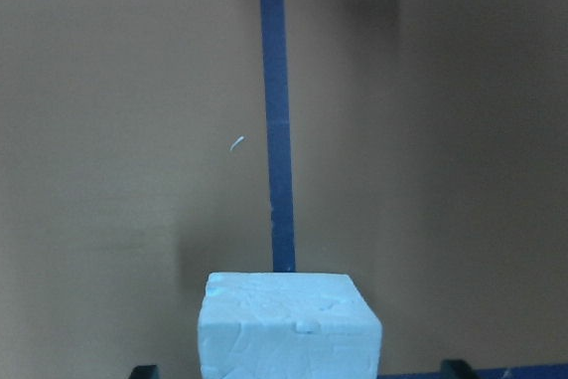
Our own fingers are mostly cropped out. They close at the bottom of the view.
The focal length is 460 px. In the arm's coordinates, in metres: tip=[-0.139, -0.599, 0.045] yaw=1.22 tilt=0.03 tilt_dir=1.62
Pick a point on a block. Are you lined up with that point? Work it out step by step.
Block: at (288, 360)
Going straight down, the gripper lands at: (296, 373)
Error right in the image ≈ -0.004 m
Error up in the image ≈ 0.010 m
Image right, in the arm's axes = (cos(yaw), sin(yaw)) = (cos(1.22), sin(1.22)) = (0.344, 0.939)
Image up, in the arm's axes = (-sin(yaw), cos(yaw)) = (-0.939, 0.344)
Move = error right × image right + error up × image up = -0.004 × (0.344, 0.939) + 0.010 × (-0.939, 0.344) = (-0.011, 0.000) m
New position = tip + move = (-0.139, -0.599) + (-0.011, 0.000) = (-0.150, -0.599) m
Length of the move = √((-0.011)² + 0.000²) = 0.011 m
Lined up (within 0.02 m)? 0.011 < 0.02, so yes
